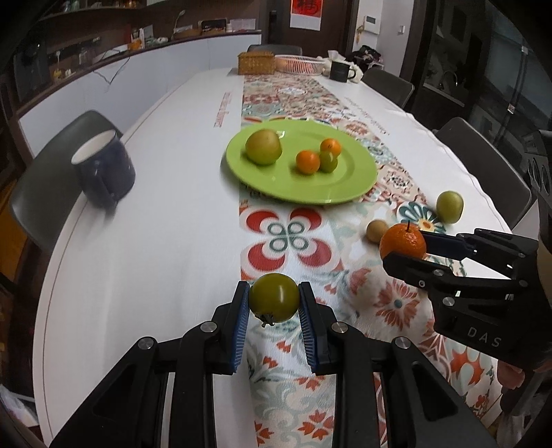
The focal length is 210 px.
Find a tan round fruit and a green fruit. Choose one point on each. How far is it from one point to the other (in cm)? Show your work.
Tan round fruit: at (376, 227), depth ≈ 20.6 cm
Green fruit: at (275, 294), depth ≈ 10.1 cm
Gap in the image plane ≈ 11.4 cm
Depth gap = 20.6 − 10.1 = 10.5 cm
Total distance = √(gap in the image plane² + depth gap²) = √(11.4² + 10.5²) = 15.5 cm
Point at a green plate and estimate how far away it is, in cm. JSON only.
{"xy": [355, 174], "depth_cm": 27.0}
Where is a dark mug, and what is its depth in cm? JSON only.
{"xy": [106, 173], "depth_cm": 20.2}
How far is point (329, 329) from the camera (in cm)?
7.3
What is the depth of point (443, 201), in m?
0.230
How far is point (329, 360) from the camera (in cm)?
6.1
